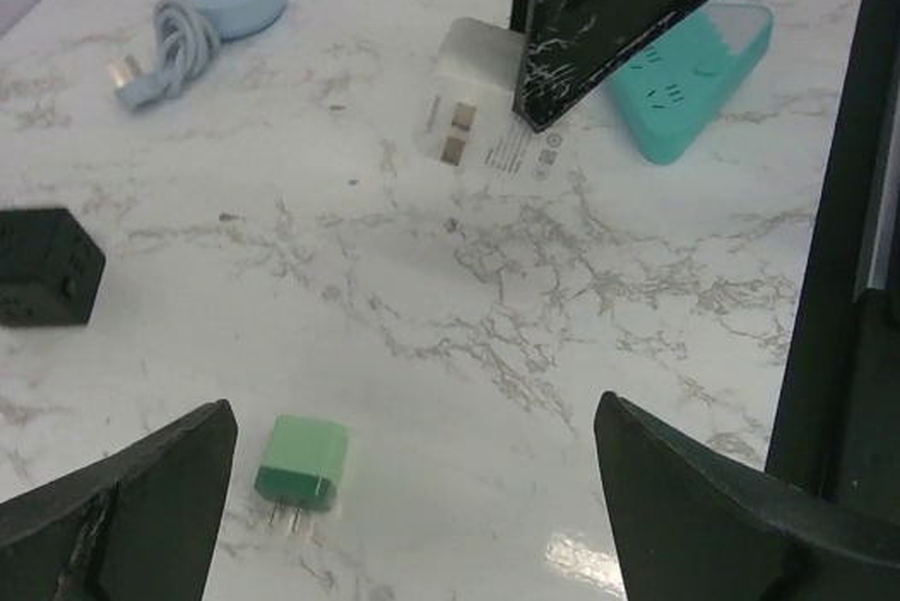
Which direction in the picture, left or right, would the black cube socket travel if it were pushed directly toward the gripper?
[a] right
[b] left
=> a
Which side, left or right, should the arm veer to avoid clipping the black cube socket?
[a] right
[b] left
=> a
